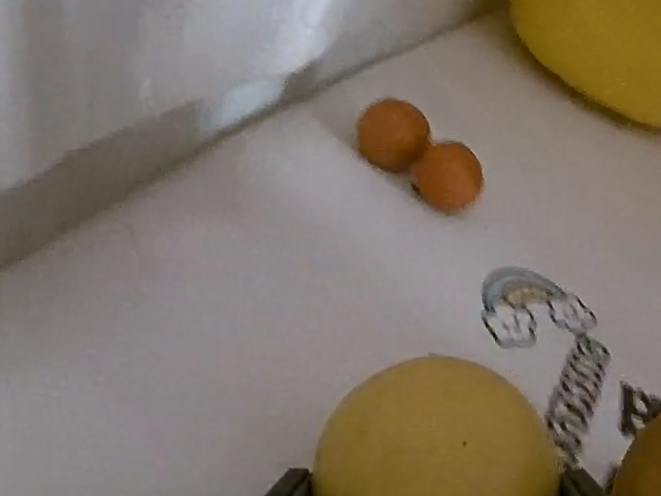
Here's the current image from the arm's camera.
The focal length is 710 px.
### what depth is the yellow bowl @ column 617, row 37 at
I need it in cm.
40.1 cm.

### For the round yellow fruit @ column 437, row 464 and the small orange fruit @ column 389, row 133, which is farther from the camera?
The small orange fruit.

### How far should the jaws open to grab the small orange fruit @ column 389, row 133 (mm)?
31 mm.

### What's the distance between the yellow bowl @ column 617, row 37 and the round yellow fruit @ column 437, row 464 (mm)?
353 mm.

